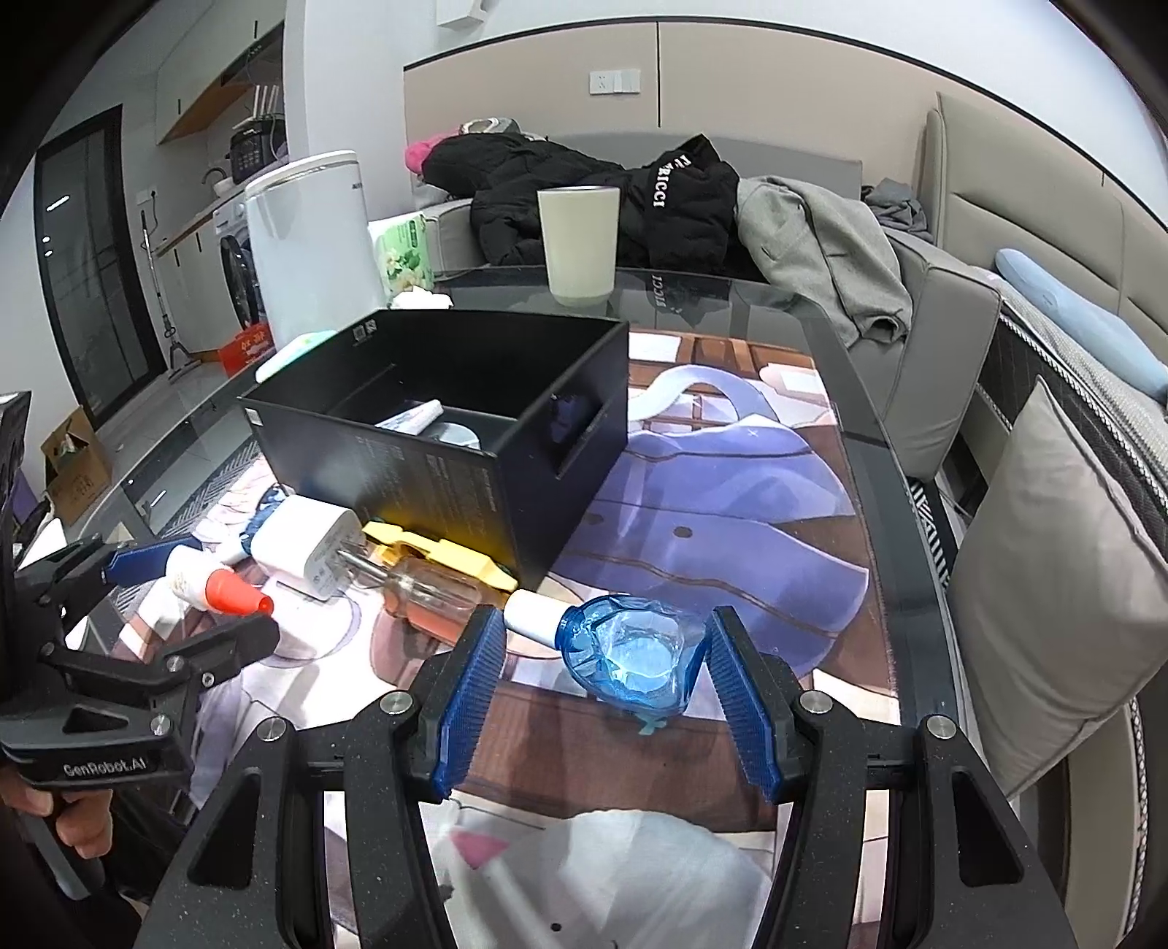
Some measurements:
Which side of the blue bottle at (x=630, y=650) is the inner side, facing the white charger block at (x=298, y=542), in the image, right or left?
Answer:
Left.
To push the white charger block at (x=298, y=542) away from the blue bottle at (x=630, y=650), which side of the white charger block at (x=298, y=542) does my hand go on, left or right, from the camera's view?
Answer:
Right.
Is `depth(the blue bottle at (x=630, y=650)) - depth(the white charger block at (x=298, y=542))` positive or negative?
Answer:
Negative.
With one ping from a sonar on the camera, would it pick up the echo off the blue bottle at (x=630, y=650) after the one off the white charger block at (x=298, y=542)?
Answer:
No.
